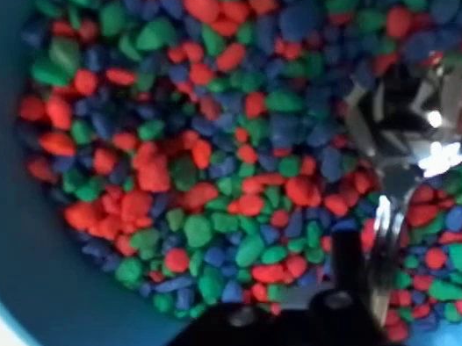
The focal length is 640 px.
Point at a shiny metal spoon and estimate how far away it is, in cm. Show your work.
Position in the image: (417, 120)
Endpoints: (345, 117), (444, 172)
Size in pixels = √((444 − 345)² + (172 − 117)²) = 113 px
Real size ≈ 2.9 cm
Depth = focal length × real size ÷ size in pixels = 640 × 2.9 ÷ 113 = 16.4 cm
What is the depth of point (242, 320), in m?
0.118
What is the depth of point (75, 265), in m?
0.161
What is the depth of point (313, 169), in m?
0.173
